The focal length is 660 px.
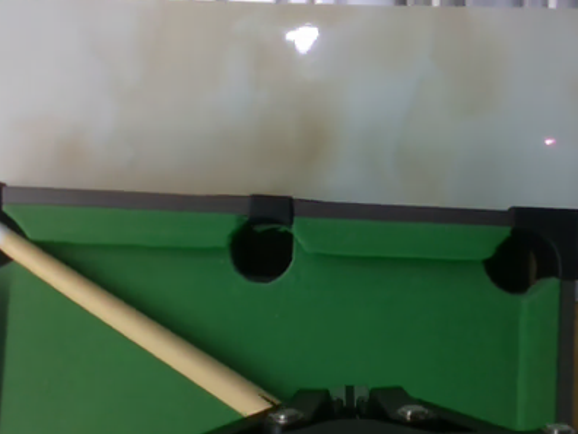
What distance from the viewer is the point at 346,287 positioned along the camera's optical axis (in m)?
0.369

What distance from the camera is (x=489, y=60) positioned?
43.0 cm

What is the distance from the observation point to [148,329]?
1.188 ft

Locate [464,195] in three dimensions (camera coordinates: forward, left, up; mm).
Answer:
(424, -115, 14)

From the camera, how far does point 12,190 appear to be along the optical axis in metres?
0.367

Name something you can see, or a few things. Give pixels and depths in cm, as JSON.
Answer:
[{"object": "felt", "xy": [88, 360], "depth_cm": 37.3}]

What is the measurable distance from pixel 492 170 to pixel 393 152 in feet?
0.220

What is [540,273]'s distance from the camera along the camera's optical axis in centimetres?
35.9

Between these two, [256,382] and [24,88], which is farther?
[24,88]

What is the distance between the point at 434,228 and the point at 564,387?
110 millimetres

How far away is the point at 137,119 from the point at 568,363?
0.986ft

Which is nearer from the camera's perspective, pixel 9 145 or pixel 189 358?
pixel 189 358

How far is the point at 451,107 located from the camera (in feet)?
1.407

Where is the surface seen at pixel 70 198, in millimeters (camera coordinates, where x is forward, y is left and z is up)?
(363, 114, 10)

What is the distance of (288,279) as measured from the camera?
1.216 feet

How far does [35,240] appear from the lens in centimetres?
37.3

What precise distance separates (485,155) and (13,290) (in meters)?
0.293
